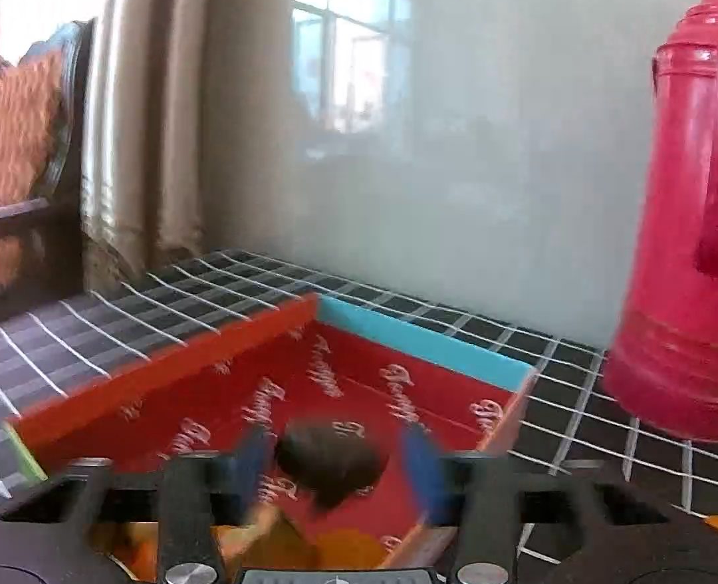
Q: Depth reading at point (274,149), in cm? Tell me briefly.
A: Approximately 64.8 cm.
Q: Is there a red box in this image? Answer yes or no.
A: yes
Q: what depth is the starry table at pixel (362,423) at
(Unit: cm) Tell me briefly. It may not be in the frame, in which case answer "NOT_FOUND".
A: NOT_FOUND
